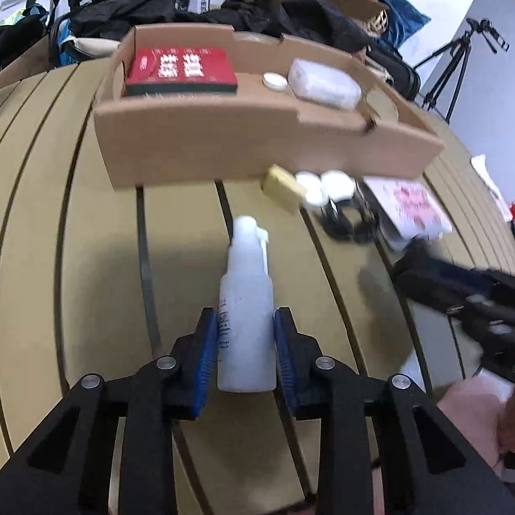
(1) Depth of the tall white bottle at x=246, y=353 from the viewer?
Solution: I'd estimate 10.3 cm.
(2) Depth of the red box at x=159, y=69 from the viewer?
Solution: I'd estimate 19.5 cm.
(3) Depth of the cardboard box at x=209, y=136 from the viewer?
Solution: I'd estimate 14.2 cm.
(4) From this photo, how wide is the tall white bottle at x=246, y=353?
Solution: 2.6 cm
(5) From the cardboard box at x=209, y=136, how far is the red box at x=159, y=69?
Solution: Approximately 13.8 cm.
